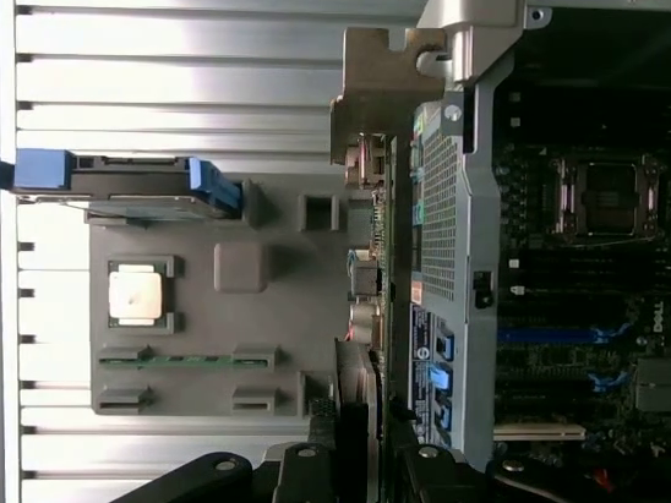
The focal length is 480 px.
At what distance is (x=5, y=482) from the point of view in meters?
0.403

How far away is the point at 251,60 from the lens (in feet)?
1.367

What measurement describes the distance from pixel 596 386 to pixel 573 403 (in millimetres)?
24

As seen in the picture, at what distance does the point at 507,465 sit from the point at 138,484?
0.407m

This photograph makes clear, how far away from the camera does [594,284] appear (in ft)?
1.320

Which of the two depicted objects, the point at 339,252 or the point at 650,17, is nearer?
the point at 650,17

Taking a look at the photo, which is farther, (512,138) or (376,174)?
(512,138)

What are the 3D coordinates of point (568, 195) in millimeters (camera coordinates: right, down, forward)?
(194, -47, 399)

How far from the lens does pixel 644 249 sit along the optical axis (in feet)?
1.326

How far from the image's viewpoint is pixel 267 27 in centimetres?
41.5

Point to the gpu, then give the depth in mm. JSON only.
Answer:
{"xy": [359, 398], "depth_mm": 137}

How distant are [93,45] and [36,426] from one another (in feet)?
1.085

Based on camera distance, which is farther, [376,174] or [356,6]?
[356,6]

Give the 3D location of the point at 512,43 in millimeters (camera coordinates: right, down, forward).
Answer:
(93, -109, 255)

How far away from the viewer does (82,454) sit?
1.345ft

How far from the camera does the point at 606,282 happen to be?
403mm

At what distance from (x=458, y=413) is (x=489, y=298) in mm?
66

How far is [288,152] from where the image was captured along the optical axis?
417 millimetres
